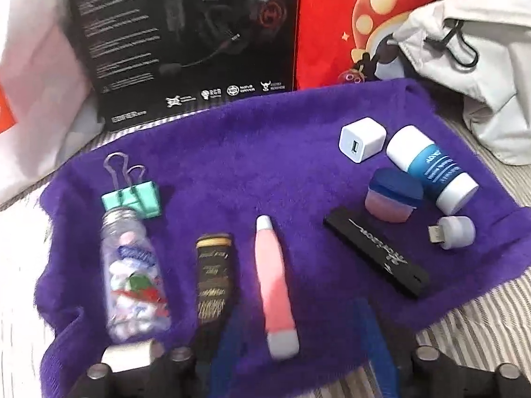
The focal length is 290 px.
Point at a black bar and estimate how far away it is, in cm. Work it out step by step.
Pixel: (376, 250)
Edge pixels: (330, 213), (424, 290)
Size in pixels = sqrt((424 - 330)^2 + (290 - 213)^2) = 122 px
Actual size: about 8.0 cm
Depth = focal length * actual size / size in pixels = 290 * 8.0 / 122 = 19.0 cm
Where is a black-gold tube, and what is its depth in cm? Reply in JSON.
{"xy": [212, 274], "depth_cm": 16.4}
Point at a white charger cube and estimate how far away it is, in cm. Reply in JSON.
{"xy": [362, 139], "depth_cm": 21.9}
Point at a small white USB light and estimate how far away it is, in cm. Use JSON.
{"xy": [454, 231], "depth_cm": 18.0}
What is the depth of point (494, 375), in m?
0.065
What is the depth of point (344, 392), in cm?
14.3
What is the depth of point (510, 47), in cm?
18.1
